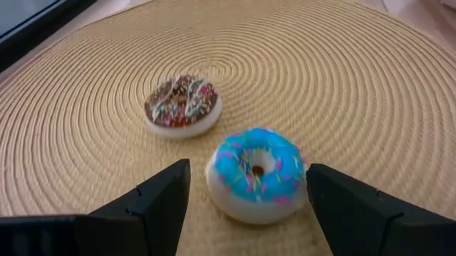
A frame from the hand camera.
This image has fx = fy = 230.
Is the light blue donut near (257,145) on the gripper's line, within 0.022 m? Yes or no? Yes
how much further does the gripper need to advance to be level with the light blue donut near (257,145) 0.4 in
